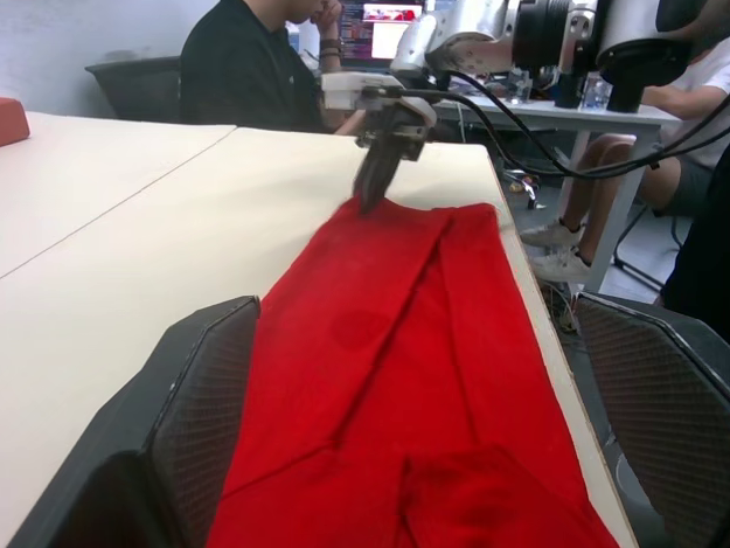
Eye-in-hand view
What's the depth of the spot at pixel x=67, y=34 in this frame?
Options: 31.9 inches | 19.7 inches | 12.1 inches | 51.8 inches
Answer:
31.9 inches
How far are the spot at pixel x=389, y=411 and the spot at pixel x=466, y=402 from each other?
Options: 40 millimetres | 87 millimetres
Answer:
40 millimetres
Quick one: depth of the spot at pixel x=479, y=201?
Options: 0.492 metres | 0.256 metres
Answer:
0.492 metres
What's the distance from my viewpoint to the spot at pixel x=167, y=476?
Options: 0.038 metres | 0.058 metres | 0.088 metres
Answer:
0.058 metres
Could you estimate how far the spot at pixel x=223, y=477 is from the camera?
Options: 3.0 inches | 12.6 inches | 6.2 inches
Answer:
3.0 inches
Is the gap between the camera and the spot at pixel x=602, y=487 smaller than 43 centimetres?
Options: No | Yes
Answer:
Yes
